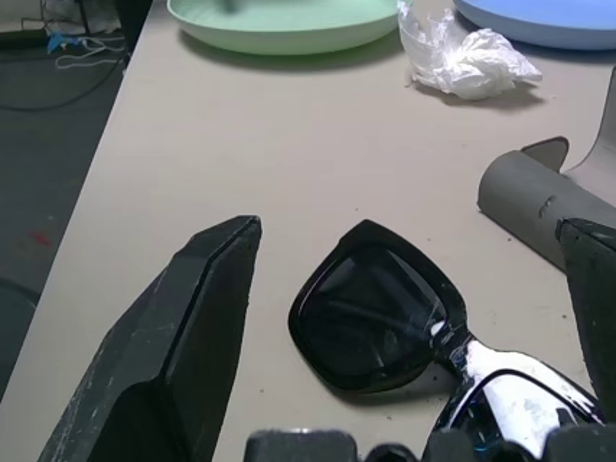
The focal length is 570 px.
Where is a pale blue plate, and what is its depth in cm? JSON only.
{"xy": [557, 6], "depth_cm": 49.1}
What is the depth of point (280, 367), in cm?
18.3
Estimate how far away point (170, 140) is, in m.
0.297
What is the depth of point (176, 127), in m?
0.309
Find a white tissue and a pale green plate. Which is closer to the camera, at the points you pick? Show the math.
White tissue: at (471, 67), depth: about 33.8 cm
Pale green plate: at (237, 9), depth: about 47.3 cm
Depths: 33.8 < 47.3
Closer to the camera: white tissue
